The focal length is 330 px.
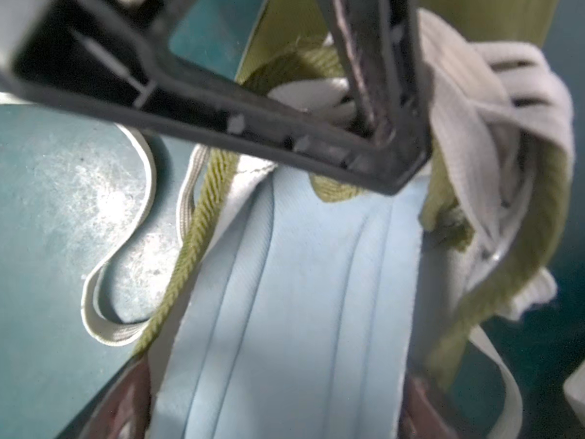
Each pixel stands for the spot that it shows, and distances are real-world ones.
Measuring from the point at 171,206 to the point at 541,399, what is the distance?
19.7 centimetres

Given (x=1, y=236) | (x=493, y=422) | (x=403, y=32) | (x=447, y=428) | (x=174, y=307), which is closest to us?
(x=403, y=32)

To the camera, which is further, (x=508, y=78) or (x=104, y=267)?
(x=104, y=267)

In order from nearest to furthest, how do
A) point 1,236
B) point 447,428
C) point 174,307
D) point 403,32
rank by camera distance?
point 403,32 < point 447,428 < point 174,307 < point 1,236

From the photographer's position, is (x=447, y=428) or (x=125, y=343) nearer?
(x=447, y=428)

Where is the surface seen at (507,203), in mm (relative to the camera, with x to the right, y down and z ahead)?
(51, -4, 85)

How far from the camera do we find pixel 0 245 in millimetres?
155

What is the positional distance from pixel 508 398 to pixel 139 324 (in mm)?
182

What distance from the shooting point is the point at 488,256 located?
0.09 m

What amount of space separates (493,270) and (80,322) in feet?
0.59

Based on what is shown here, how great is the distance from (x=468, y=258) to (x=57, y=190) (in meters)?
0.18

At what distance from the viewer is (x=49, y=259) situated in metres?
0.16

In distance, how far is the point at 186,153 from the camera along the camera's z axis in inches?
6.12

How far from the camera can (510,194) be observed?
0.09 m

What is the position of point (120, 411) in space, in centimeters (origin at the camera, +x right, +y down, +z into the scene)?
(-4.5, 4.6, 8.4)

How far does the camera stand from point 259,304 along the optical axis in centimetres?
10.7

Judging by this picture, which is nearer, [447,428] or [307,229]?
[447,428]

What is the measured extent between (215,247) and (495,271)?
0.254ft

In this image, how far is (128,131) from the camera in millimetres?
151

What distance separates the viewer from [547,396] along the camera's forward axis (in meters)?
0.18

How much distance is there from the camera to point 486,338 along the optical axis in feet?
0.56

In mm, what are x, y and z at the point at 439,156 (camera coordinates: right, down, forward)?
(33, -14, 78)

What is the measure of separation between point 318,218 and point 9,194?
161 mm
